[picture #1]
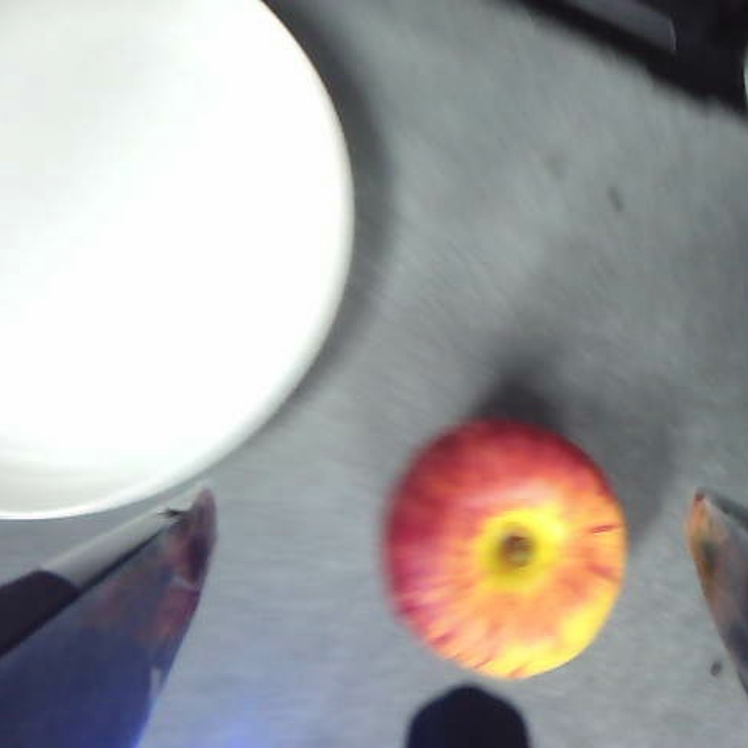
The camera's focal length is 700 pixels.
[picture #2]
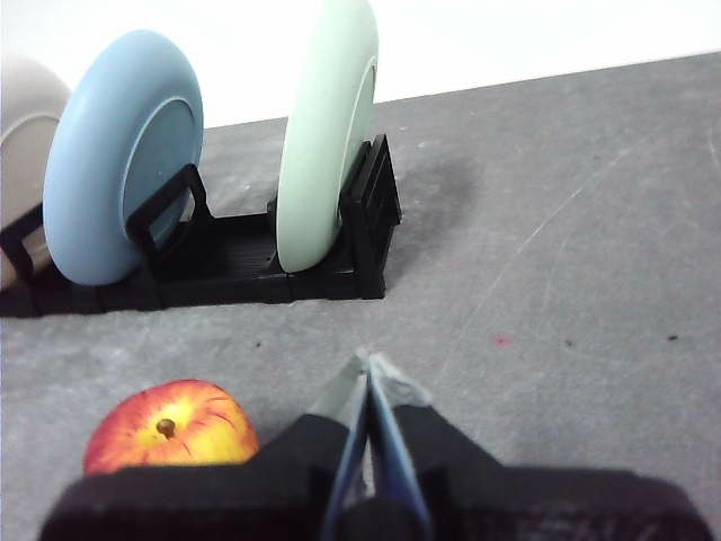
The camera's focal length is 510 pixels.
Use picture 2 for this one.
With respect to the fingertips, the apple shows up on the left side of the frame.
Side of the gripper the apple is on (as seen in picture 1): right
